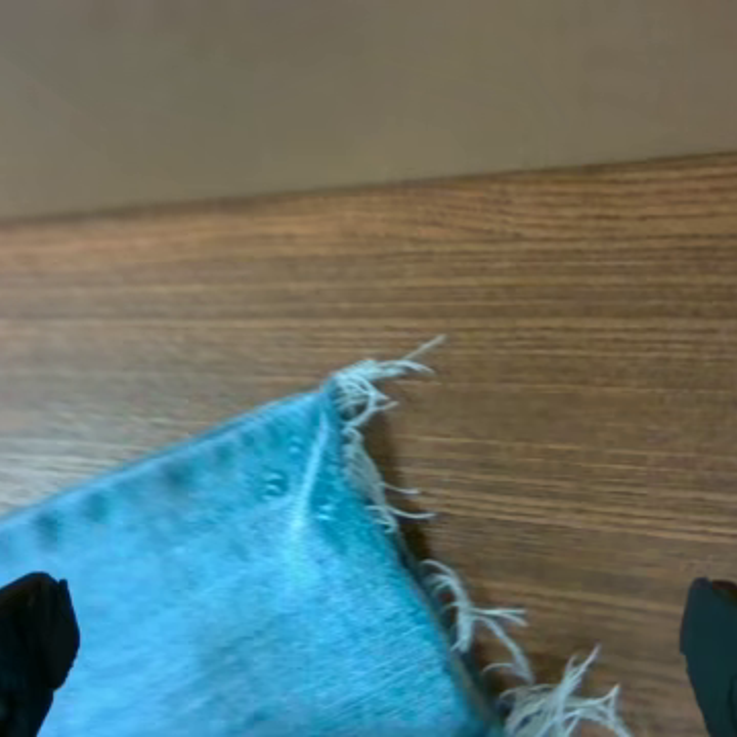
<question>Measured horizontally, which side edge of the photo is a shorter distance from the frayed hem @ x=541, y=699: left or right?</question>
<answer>Right</answer>
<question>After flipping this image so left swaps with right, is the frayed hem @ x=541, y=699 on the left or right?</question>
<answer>Left</answer>
